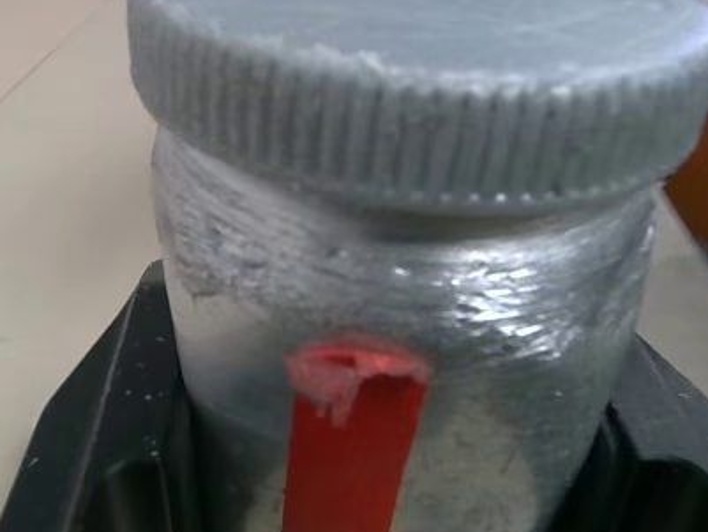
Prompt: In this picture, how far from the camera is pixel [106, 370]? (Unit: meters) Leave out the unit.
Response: 0.065

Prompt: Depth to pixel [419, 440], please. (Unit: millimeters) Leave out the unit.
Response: 58

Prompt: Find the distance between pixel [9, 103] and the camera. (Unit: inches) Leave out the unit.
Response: 14.4

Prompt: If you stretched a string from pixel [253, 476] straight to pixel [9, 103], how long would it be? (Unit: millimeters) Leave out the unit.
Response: 369

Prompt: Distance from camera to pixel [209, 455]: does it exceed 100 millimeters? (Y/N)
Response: N

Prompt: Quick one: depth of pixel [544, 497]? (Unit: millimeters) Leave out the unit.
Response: 66

